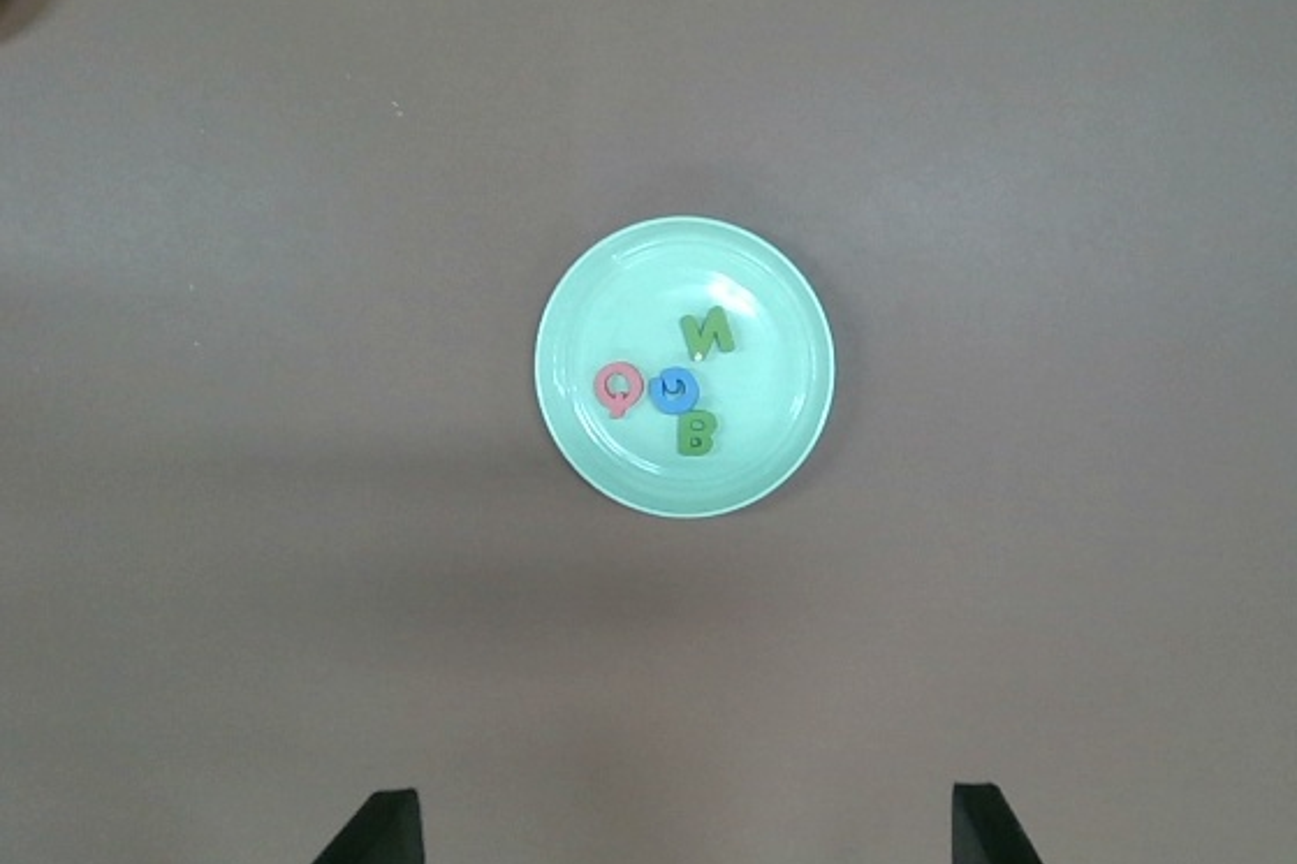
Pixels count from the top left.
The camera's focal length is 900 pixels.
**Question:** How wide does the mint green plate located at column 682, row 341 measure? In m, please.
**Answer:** 0.197 metres.

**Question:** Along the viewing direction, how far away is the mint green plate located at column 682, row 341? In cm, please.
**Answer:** 61.0 centimetres.

